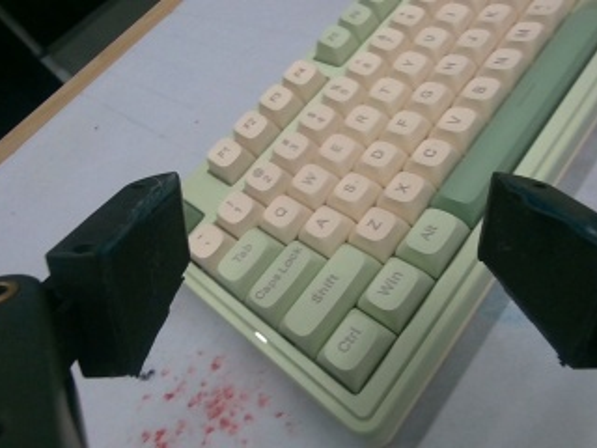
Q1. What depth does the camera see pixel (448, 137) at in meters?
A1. 0.161 m

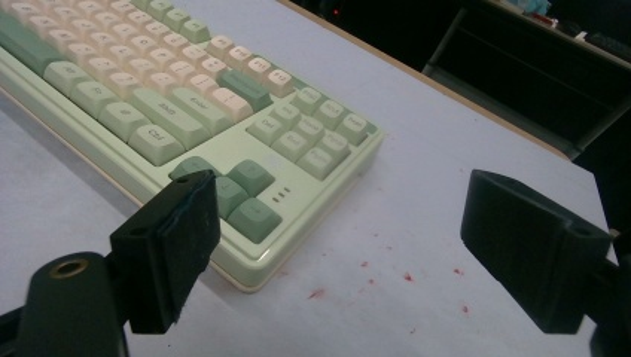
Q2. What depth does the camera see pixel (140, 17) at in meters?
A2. 0.241 m

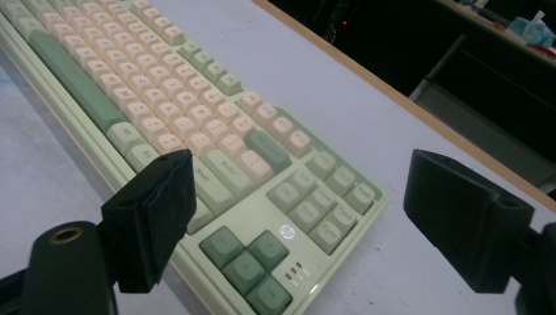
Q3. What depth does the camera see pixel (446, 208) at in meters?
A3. 0.082 m

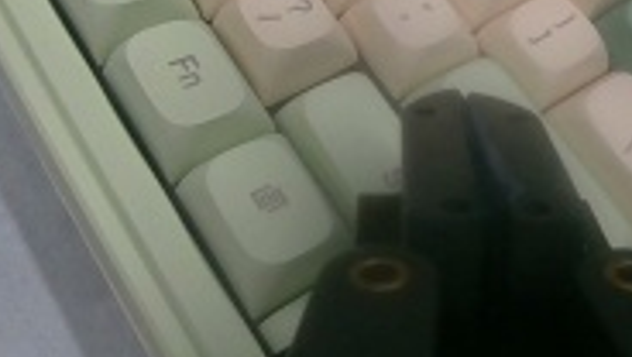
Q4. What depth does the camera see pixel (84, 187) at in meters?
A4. 0.112 m

